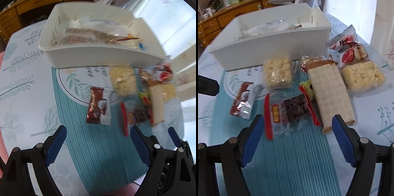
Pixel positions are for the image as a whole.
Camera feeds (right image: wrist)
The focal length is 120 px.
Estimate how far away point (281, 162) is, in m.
0.157
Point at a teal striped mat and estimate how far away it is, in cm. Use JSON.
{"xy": [290, 165], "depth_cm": 15.3}
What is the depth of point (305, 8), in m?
0.392
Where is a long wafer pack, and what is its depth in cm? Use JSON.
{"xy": [330, 94], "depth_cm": 19.5}
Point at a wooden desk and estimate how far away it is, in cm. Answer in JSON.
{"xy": [235, 14], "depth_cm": 92.1}
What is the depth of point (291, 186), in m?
0.130
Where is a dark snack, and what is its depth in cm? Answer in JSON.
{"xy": [290, 108], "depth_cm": 19.7}
